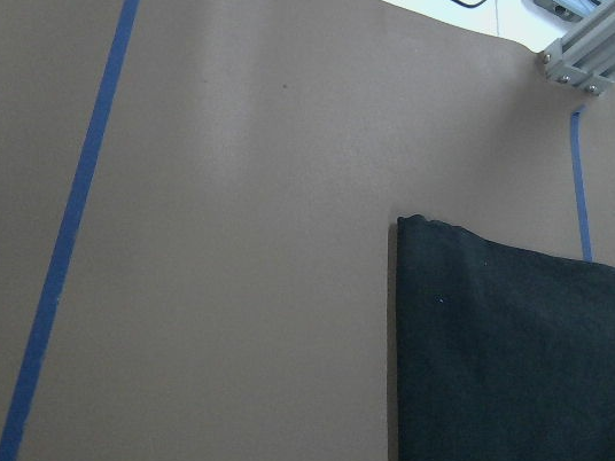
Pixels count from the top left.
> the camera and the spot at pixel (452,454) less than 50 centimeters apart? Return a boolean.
true
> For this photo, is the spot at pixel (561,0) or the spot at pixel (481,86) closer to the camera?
the spot at pixel (481,86)
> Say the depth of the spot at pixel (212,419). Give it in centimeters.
31.4 centimeters
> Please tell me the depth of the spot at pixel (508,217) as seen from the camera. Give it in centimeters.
43.8 centimeters
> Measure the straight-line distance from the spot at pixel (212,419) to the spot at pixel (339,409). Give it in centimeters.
8.0 centimeters
